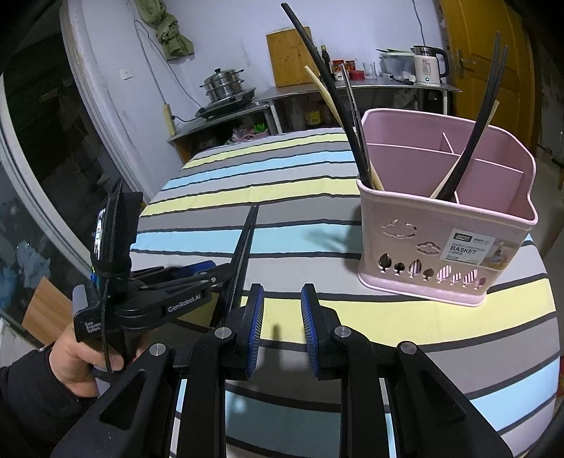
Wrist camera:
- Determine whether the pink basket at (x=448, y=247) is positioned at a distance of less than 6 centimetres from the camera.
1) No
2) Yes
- 1)
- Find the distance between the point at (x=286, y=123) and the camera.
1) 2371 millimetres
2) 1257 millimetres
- 2)
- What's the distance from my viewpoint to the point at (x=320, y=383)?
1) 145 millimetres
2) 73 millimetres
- 1)
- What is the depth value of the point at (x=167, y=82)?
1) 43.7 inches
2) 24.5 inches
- 1)
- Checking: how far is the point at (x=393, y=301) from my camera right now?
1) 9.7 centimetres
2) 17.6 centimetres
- 2)
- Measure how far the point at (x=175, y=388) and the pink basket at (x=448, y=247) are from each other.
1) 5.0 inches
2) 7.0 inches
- 2)
